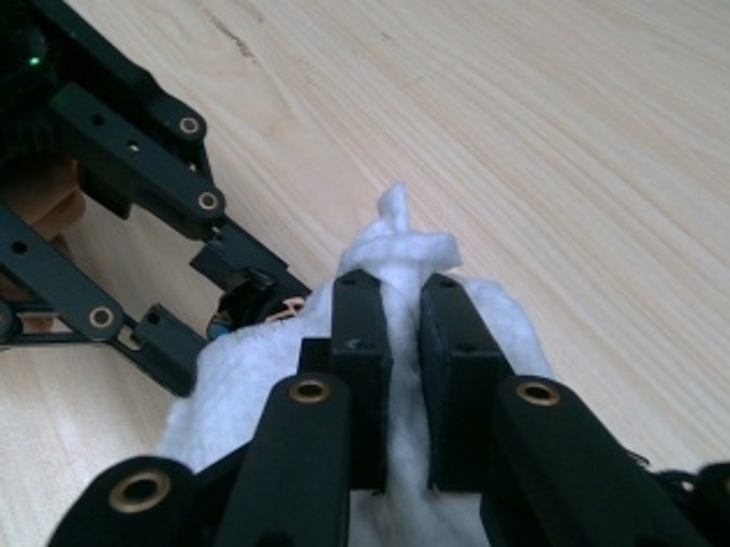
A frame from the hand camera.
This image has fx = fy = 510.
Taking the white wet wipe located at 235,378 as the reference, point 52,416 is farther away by 7.5 cm.
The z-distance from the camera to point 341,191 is 23.3 cm.
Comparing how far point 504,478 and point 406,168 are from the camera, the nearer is point 504,478.
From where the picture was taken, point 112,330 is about 11.9 cm away.
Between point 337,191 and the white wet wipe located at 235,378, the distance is 15.3 cm.
